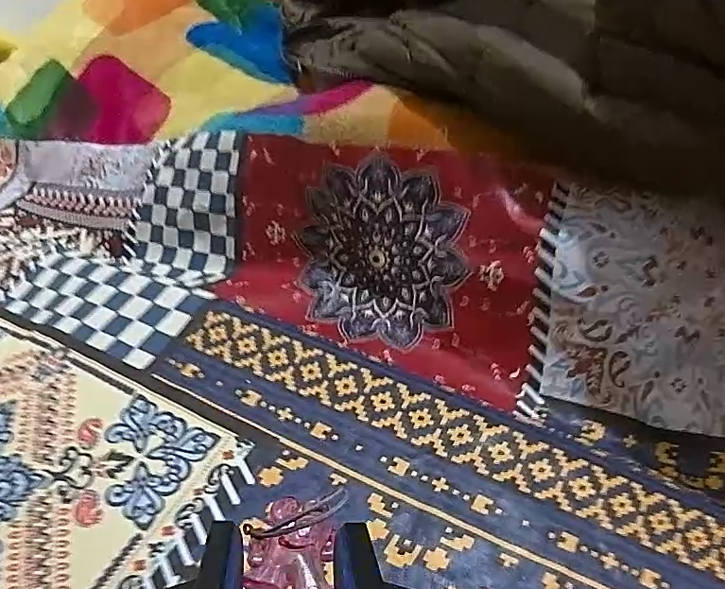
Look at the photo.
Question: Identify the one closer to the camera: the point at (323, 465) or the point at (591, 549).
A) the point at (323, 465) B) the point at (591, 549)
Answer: B

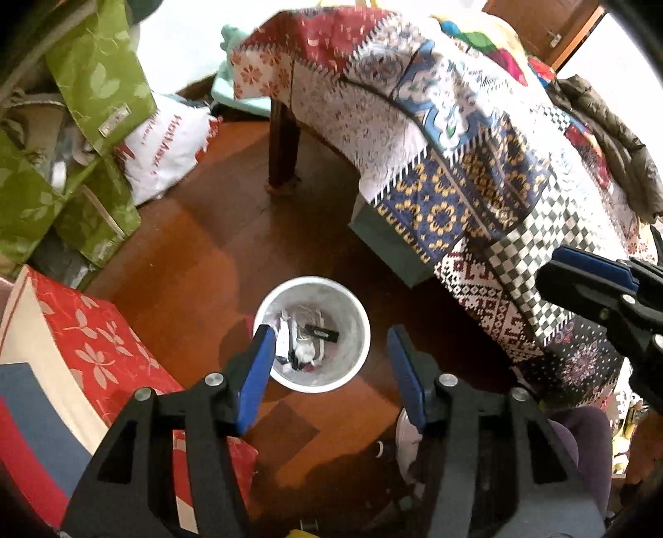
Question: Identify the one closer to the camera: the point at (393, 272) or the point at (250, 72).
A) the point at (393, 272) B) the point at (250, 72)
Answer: B

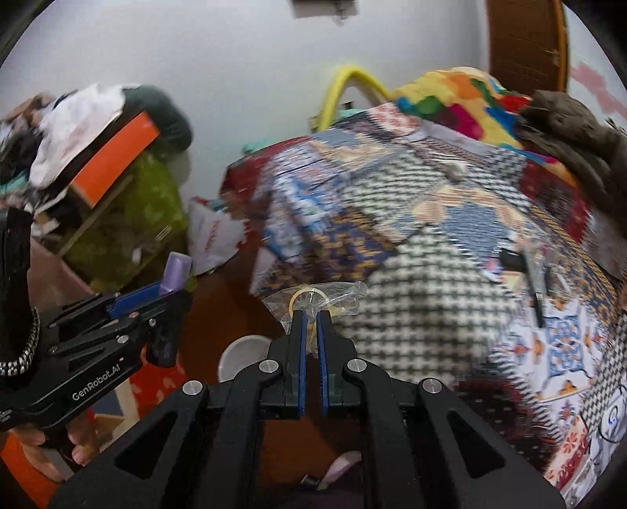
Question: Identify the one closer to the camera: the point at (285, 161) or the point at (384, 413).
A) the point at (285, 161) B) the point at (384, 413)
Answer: B

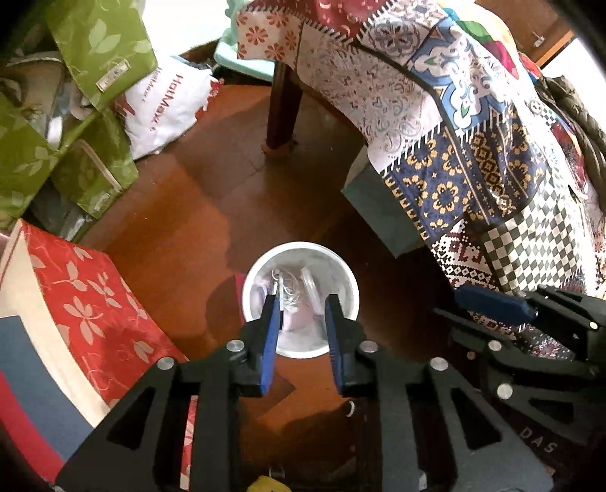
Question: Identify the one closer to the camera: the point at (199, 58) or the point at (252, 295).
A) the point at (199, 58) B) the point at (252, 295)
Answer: B

